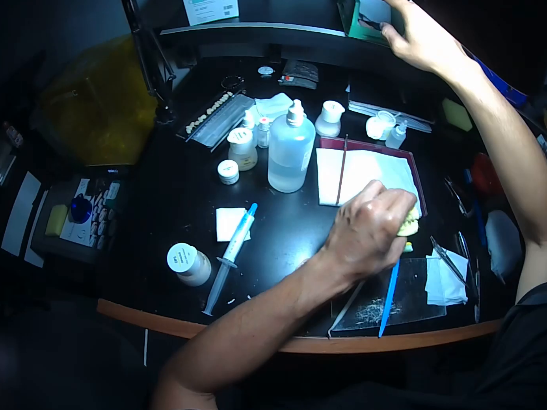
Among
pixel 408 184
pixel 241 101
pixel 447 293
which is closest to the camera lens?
pixel 447 293

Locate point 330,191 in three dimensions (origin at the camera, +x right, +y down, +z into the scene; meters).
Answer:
(0.090, -0.022, 0.379)

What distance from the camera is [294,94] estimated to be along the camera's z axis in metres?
0.504

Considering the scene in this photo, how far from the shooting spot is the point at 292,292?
24.1 cm

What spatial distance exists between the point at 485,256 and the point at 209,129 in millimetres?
591

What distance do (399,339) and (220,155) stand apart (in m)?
0.427

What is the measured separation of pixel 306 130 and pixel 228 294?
0.241 m

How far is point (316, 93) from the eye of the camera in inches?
20.08

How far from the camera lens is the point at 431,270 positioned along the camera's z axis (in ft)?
1.057

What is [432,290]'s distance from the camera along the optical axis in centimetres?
30.6

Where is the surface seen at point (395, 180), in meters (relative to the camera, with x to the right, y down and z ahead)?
(0.217, -0.047, 0.394)

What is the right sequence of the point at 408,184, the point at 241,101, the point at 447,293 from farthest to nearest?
the point at 241,101
the point at 408,184
the point at 447,293

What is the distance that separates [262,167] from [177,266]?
222mm

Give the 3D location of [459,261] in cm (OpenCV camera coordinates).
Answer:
(32.5, 9.2, 32.3)

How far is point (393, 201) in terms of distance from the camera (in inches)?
9.31

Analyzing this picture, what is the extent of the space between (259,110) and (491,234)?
54.8 centimetres

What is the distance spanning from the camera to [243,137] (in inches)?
14.23

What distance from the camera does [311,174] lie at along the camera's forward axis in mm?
397

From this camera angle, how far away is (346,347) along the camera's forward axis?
0.273 metres

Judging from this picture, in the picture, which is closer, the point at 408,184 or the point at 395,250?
the point at 395,250

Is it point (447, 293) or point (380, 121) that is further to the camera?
point (380, 121)

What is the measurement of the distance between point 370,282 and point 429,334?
13.6cm
